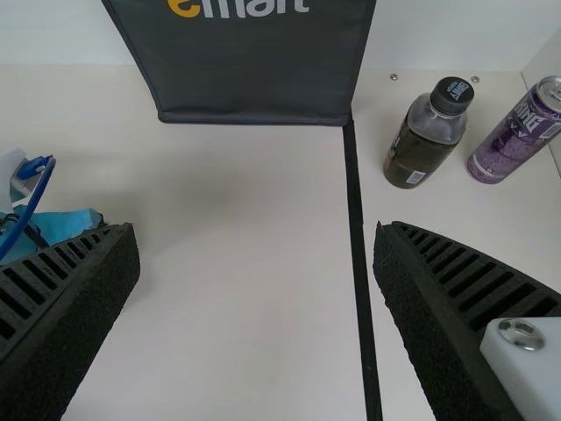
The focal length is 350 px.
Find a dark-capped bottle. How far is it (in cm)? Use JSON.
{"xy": [424, 137], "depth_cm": 39.1}
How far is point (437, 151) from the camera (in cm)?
40.0
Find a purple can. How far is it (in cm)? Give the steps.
Position in the image: (518, 131)
Opposite edges: (505, 117), (541, 148)
Size in the image = sqrt((541 - 505)**2 + (148 - 117)**2) = 48 px
Actual size ~ 5.6 cm
Distance = focal length * actual size / size in the image = 350 * 5.6 / 48 = 40.8 cm
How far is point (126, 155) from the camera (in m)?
0.515
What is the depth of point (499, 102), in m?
0.577
